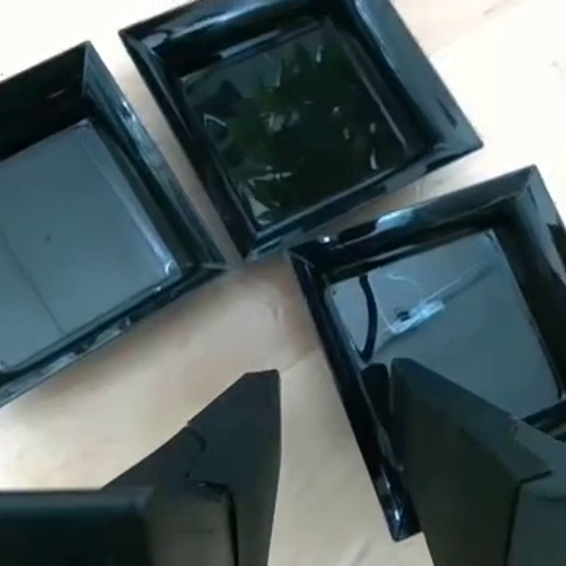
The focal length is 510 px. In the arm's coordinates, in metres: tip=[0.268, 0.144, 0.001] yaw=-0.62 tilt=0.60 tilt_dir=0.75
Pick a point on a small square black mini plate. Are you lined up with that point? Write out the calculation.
Small square black mini plate: pixel (316, 118)
Spot straight below the gripper: (330, 377)
Error right in the image ≈ -0.003 m
Error up in the image ≈ 0.062 m
Image right, in the arm's axes = (cos(yaw), sin(yaw)) = (cos(-0.62), sin(-0.62)) = (0.814, -0.581)
Image up, in the arm's axes = (-sin(yaw), cos(yaw)) = (0.581, 0.814)
Move = error right × image right + error up × image up = -0.003 × (0.814, -0.581) + 0.062 × (0.581, 0.814) = (0.034, 0.052) m
Target = tip + move = (0.268, 0.144) + (0.034, 0.052) = (0.302, 0.196) m
Distance to move = √(0.034² + 0.052²) = 0.062 m
Lined up (within 0.02 m)? 0.062 ≥ 0.02, so no
